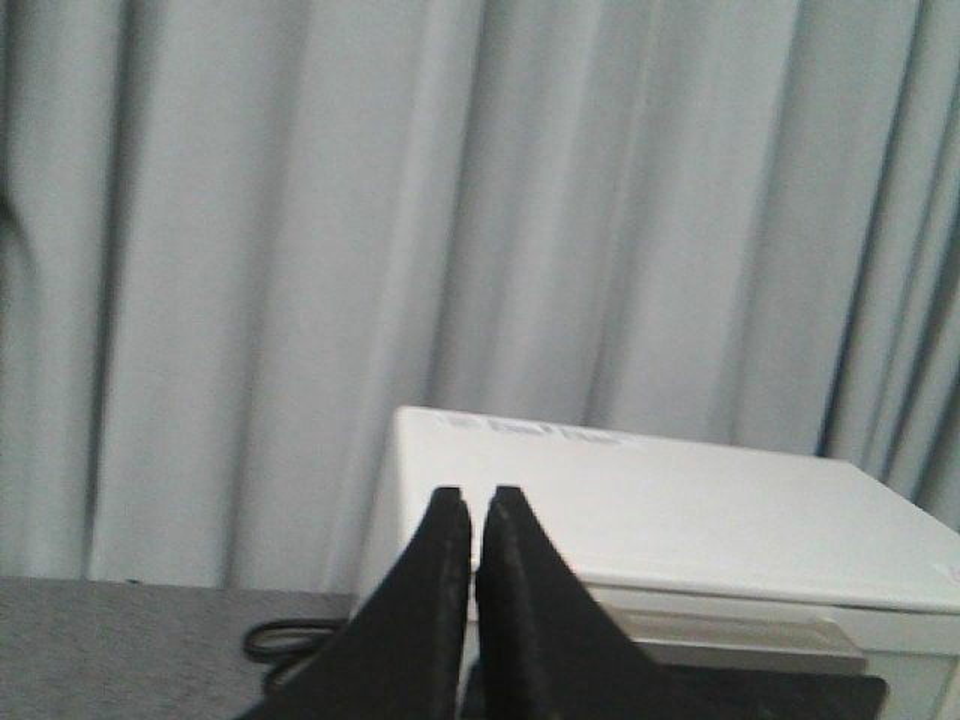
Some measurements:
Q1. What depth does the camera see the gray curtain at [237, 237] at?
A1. 55.1 centimeters

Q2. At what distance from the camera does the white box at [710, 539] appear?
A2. 39.3 centimeters

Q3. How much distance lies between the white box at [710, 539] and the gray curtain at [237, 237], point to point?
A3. 38.5 centimeters

